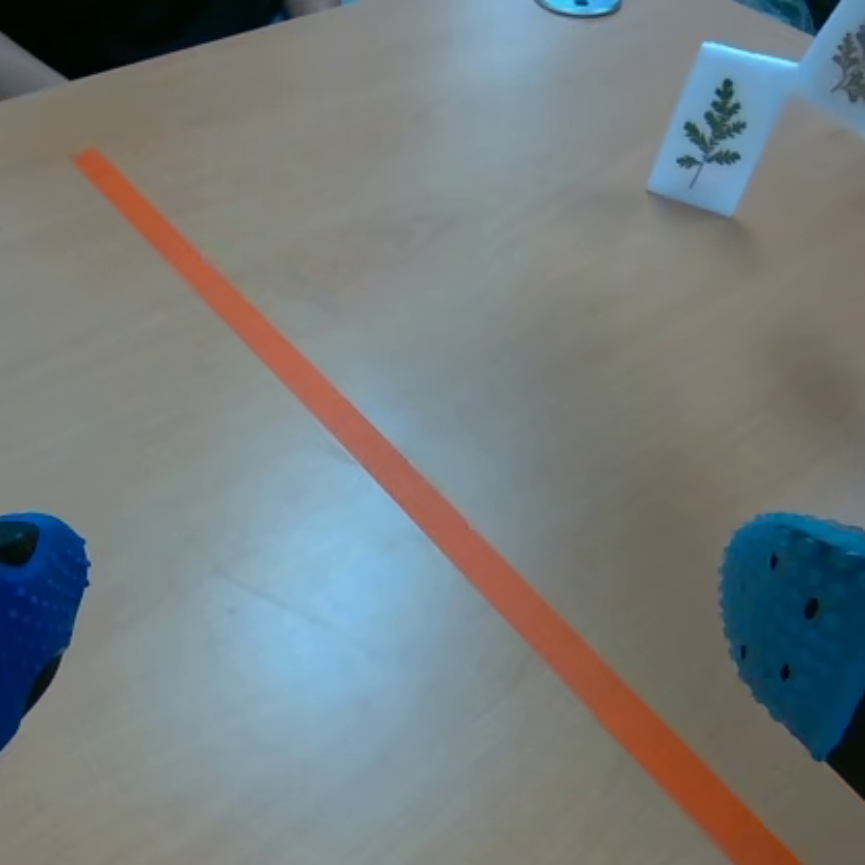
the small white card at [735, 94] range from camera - 47 cm
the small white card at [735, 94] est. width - 6 cm
